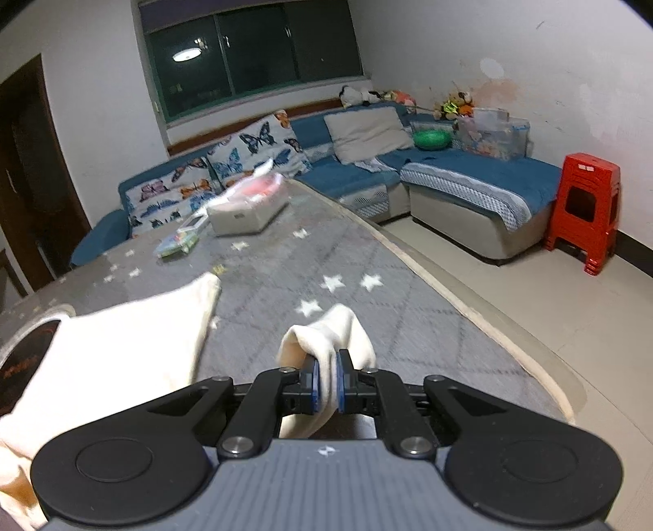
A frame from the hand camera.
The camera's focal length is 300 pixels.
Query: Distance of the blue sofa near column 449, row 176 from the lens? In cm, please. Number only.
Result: 138.9
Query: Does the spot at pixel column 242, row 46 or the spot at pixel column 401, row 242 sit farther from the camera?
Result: spot at pixel column 242, row 46
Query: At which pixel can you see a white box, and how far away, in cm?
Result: column 248, row 213, 42.4 cm
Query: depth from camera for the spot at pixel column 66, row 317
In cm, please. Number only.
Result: 37.2
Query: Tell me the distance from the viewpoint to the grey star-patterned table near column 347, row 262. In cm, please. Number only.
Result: 32.8
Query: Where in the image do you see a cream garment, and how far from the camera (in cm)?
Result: column 122, row 347, 26.7 cm
